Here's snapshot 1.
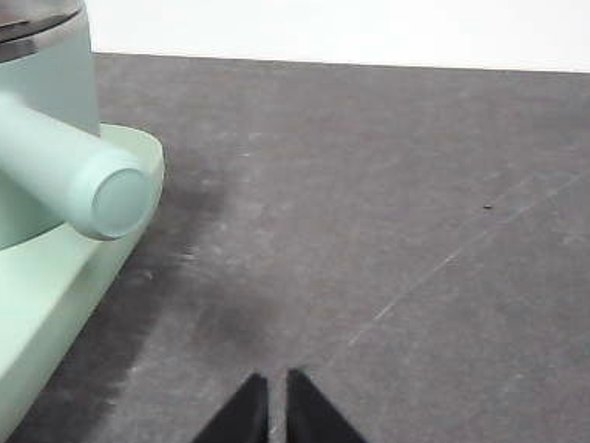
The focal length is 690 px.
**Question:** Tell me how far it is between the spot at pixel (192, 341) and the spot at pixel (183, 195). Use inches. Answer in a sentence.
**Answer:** They're about 6.0 in apart.

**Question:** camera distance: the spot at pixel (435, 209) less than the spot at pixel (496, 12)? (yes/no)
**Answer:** yes

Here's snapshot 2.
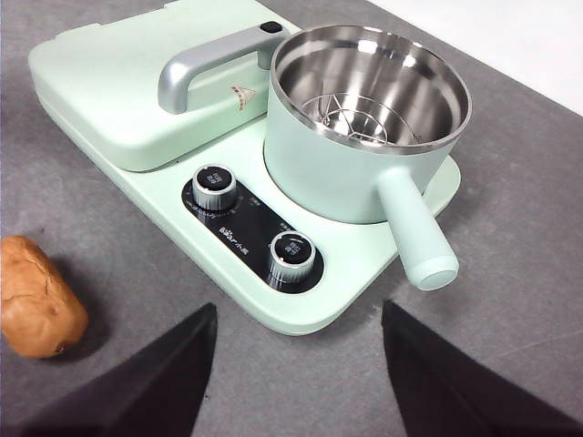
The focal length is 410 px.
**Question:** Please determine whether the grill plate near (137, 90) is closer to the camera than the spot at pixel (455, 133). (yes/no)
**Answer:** no

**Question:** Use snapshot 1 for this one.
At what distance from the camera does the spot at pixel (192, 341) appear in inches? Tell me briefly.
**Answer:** Roughly 13.2 in from the viewpoint.

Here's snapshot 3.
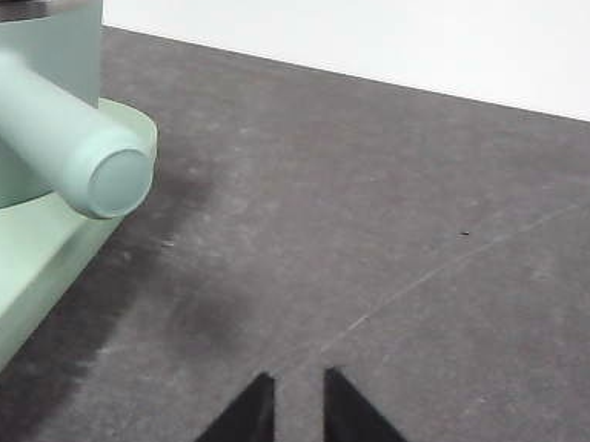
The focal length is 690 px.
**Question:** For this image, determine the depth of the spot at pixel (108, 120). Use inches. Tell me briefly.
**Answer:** Somewhere near 9.0 in.

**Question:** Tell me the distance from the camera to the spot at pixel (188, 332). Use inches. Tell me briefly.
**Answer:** Roughly 13.1 in from the viewpoint.

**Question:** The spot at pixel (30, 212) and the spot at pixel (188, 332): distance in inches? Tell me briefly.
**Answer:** Looks like 3.6 in.

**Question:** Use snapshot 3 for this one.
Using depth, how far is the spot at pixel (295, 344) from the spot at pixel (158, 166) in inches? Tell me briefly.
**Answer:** 7.7 in

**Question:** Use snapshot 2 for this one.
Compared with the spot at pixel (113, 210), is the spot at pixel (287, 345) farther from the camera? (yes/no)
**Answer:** no

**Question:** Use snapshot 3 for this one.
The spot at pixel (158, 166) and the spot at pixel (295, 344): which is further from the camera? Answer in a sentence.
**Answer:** The farther one is the spot at pixel (158, 166).

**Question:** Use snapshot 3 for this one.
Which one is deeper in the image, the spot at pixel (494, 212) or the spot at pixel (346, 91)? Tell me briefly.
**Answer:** The spot at pixel (346, 91).

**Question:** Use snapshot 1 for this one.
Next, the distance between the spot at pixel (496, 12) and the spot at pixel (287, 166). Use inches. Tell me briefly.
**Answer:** Close to 11.8 in.

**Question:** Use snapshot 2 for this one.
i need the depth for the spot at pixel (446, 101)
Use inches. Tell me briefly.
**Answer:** Looks like 13.2 in.

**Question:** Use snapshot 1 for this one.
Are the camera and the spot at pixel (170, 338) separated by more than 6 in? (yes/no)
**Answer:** yes

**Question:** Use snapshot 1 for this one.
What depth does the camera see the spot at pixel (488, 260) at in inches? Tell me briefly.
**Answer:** Somewhere near 15.8 in.

